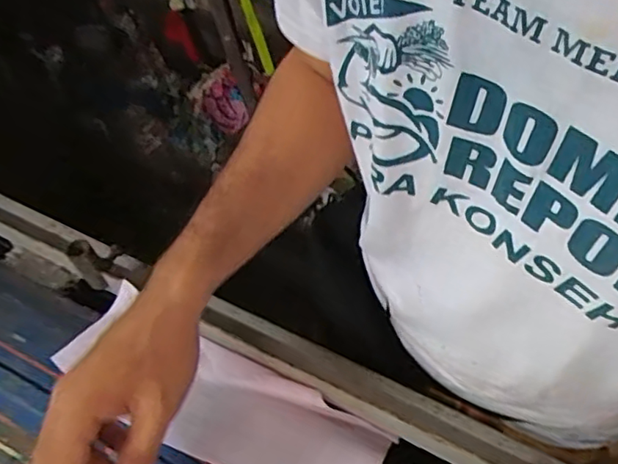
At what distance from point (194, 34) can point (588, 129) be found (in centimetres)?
176.8

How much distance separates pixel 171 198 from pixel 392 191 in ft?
5.77

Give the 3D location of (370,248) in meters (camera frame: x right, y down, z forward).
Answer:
(0.048, 0.012, 0.447)

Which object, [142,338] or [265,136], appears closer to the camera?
[142,338]

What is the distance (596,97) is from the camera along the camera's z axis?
213mm

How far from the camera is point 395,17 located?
0.874ft

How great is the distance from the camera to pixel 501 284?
353 millimetres

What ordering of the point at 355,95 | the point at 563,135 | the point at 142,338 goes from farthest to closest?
the point at 142,338 → the point at 355,95 → the point at 563,135

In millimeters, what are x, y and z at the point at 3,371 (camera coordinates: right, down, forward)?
(-257, 117, 571)

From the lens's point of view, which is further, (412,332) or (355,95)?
(412,332)

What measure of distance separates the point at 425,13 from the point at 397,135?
0.259 ft

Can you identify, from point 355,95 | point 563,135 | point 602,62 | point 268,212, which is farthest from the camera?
point 268,212

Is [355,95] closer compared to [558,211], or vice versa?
[558,211]

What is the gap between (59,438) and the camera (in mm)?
402

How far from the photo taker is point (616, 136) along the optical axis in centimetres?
21.7

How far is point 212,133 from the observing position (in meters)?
1.88

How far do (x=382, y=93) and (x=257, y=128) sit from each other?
0.20 meters

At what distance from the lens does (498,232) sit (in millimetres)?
322

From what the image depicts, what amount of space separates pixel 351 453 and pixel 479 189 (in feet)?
0.98

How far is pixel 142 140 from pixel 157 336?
1.66 meters

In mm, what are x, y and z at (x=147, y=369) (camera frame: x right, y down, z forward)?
(-100, 86, 408)

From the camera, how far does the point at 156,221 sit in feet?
6.49

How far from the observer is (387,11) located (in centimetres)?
27.1
